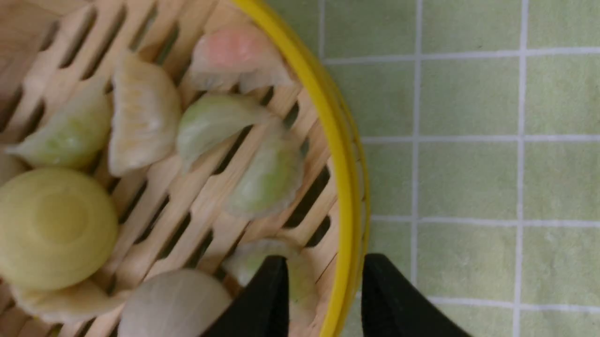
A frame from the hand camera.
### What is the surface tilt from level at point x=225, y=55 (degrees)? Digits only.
10

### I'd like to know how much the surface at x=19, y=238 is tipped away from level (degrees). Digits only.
28

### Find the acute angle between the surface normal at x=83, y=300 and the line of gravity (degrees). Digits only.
72

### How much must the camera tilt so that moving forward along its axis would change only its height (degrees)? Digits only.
12

